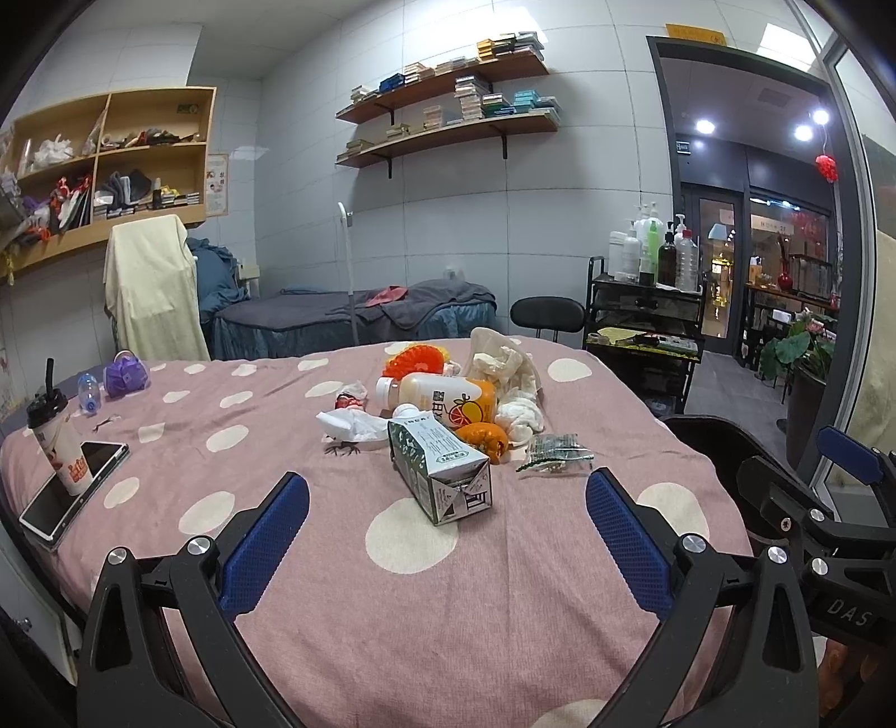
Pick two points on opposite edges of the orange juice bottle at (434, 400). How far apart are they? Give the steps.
Real size ≈ 14.3 cm
Edge pixels: (375, 392), (494, 408)
Size in pixels = √((494 − 375)² + (408 − 392)²) = 120 px
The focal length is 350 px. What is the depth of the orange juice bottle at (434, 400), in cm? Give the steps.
Distance from the camera = focal length × real size ÷ size in pixels = 350 × 14.3 ÷ 120 = 41.7 cm
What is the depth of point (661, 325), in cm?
85.6
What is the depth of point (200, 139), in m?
1.220
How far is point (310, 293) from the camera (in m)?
2.192
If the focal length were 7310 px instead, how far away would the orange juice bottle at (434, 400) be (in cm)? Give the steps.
Distance from the camera = focal length × real size ÷ size in pixels = 7310 × 14.3 ÷ 120 = 871.1 cm
